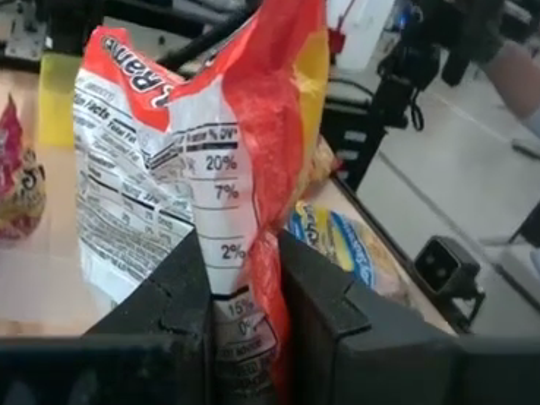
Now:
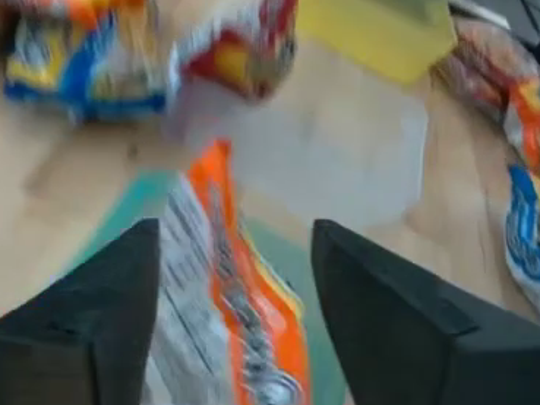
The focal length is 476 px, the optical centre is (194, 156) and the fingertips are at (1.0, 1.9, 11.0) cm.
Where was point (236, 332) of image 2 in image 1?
out of view
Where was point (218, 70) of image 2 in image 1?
out of view
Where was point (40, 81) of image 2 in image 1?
out of view
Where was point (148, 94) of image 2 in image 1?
out of view
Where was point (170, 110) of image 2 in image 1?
out of view
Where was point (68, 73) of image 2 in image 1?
out of view
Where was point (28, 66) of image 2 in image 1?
out of view
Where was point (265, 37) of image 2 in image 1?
[1, 175]
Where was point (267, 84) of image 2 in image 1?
[28, 214]
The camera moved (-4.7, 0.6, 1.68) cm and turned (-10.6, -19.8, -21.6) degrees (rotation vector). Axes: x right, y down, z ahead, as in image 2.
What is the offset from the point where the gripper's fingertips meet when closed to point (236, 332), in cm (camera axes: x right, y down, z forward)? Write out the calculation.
In image 1: out of view, so can't triangulate
Depth by eye ~ 19.5 cm
Right of the camera = (x - centre x) * depth / focal length = (236 - 194) * 19.5 / 476 = 1.7 cm
Down from the camera = (y - centre y) * depth / focal length = (332 - 156) * 19.5 / 476 = 7.2 cm
From the fingertips = (right, down, depth) - fingertips = (1.7, 7.2, 19.5) - (1.0, 1.9, 11.0) = (0.7, 5.3, 8.5) cm
Would the fingertips close on that exact spot? no
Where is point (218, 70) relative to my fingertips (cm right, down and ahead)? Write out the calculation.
In image 1: out of view, so can't triangulate
Depth by eye ~ 29.6 cm
Right of the camera = (x - centre x) * depth / focal length = (218 - 194) * 29.6 / 476 = 1.5 cm
Down from the camera = (y - centre y) * depth / focal length = (70 - 156) * 29.6 / 476 = -5.3 cm
From the fingertips = (right, down, depth) - fingertips = (1.5, -5.3, 29.6) - (1.0, 1.9, 11.0) = (0.5, -7.2, 18.6) cm
Would the fingertips close on that exact spot? no
